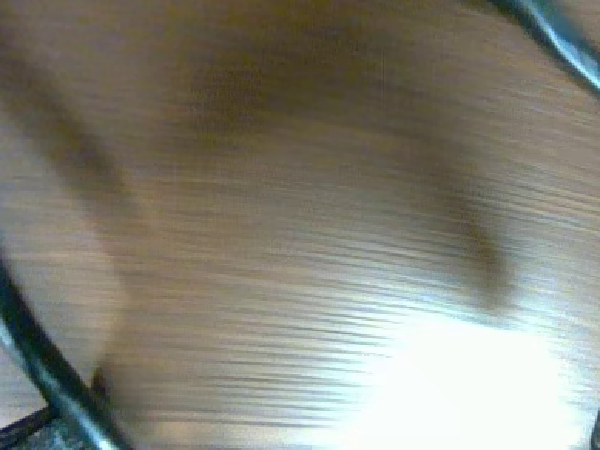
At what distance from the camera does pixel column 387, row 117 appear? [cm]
Approx. 8.8 centimetres

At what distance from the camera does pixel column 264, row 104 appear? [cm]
Approx. 8.6 centimetres

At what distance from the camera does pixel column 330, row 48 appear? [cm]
Approx. 8.3 centimetres

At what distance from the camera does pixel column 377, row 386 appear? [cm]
Approx. 10.7 centimetres

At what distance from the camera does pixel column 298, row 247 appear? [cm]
Approx. 9.5 centimetres

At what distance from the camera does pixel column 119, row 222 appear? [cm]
Approx. 9.1 centimetres

